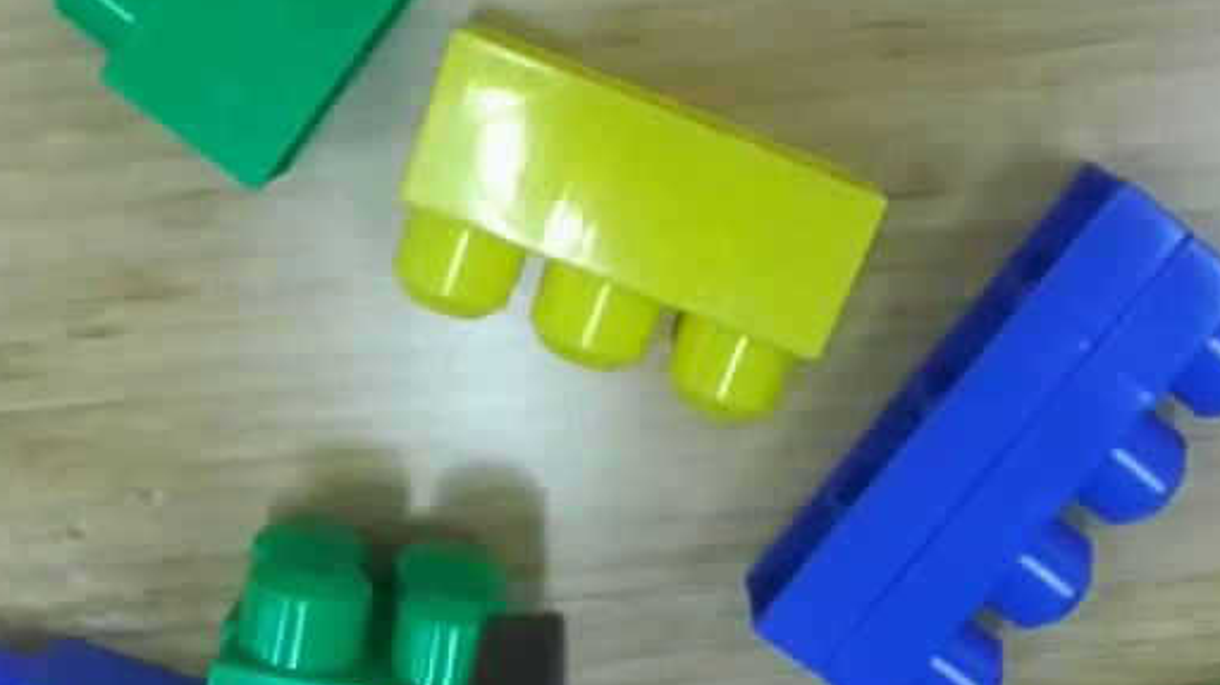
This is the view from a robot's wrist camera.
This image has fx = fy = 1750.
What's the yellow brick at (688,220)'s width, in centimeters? roughly 5.9 centimeters
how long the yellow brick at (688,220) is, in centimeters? I'd say 9.4 centimeters.
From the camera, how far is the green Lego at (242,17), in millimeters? The depth is 344 millimeters.
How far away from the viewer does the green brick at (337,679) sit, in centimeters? 35.6 centimeters, roughly.
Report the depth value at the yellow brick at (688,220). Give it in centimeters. I'd estimate 36.4 centimeters.
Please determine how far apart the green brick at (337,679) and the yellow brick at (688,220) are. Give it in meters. I get 0.118 meters.
